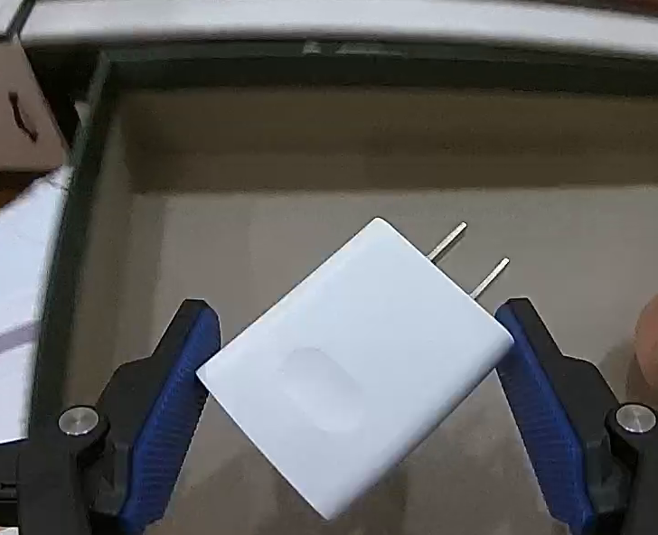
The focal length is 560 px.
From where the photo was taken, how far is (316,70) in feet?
0.58

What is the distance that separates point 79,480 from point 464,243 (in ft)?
0.55

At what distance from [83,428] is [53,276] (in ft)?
0.25

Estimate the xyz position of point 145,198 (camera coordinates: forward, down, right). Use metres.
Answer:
(0.207, -0.025, -0.071)

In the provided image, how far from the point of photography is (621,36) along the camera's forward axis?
0.73 meters

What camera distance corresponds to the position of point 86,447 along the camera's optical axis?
0.07 m

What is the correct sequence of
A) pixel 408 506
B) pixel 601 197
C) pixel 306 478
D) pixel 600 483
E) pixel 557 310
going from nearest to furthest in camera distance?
pixel 600 483 → pixel 306 478 → pixel 408 506 → pixel 557 310 → pixel 601 197

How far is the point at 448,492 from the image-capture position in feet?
0.55

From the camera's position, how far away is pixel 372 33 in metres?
0.70

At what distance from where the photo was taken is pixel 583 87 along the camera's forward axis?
188mm

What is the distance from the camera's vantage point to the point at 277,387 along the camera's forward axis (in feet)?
0.32

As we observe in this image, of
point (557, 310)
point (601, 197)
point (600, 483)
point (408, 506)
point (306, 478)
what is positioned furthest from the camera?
point (601, 197)

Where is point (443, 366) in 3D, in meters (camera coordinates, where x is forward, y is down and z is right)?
(0.098, 0.018, 0.020)

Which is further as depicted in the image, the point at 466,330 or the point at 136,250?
the point at 136,250

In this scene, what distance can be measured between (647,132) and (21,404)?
27.0cm

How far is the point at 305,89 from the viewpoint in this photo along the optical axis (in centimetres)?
18.4

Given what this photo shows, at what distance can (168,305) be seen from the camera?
191mm

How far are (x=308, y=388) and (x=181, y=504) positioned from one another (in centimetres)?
9.6

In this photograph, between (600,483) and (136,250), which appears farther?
(136,250)

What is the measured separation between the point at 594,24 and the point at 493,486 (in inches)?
31.59

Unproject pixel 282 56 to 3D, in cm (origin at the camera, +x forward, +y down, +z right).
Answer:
(17.3, -6.9, -1.6)

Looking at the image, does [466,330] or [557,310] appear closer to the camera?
[466,330]

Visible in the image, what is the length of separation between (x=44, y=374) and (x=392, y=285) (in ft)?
0.31
